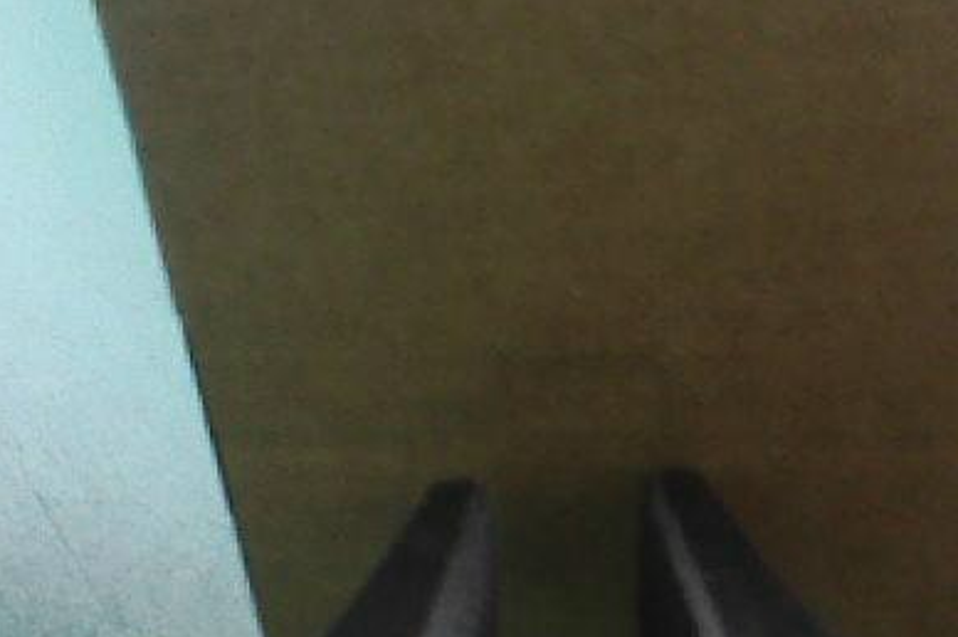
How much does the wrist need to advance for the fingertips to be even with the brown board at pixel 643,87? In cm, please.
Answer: 0.9 cm
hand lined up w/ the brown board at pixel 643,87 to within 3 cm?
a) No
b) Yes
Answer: a)
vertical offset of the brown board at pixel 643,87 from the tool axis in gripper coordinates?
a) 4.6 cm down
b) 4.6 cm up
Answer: b)
